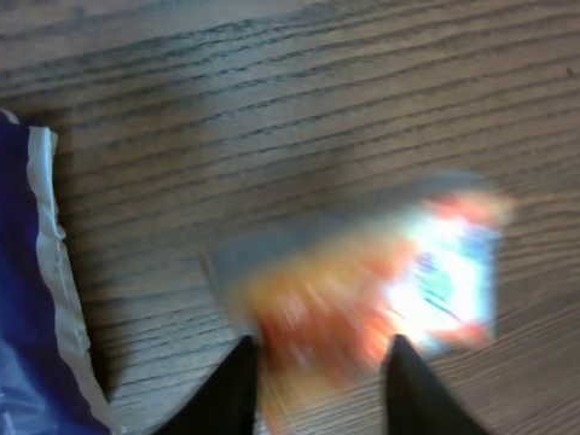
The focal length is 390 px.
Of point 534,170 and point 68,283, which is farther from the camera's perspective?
point 534,170

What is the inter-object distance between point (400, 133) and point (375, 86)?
2.5 centimetres

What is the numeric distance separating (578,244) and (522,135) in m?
0.091

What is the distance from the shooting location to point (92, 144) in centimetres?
15.0

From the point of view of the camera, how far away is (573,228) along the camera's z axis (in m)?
0.231

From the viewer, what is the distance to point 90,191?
0.153 metres

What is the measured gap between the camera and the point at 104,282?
0.163 m

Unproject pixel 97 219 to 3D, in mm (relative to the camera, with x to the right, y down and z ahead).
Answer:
(-74, 1, 157)

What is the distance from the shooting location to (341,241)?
7.42 inches

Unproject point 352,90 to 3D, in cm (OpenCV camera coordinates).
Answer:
(2.8, -5.6, 17.1)

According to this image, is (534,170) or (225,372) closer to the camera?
(225,372)

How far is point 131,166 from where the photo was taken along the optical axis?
0.155 meters

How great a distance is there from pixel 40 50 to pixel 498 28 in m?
0.194

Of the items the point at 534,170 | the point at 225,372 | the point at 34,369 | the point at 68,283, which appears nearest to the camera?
the point at 225,372

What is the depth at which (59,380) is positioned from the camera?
0.120 m

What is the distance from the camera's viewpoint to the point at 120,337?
0.561 feet

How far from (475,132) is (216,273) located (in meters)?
0.145
